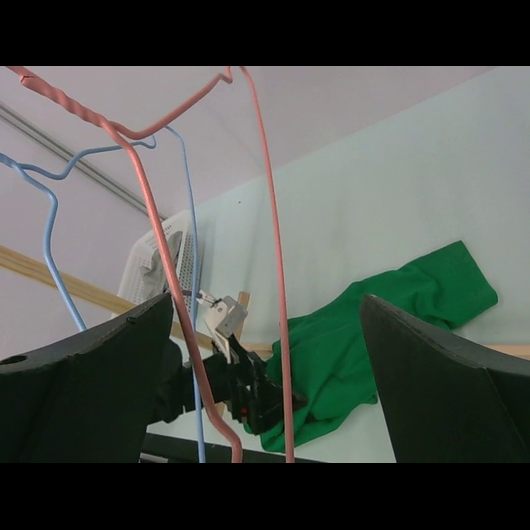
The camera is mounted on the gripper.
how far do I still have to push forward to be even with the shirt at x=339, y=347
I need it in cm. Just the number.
12.7

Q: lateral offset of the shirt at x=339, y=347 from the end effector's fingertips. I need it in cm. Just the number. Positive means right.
10.6

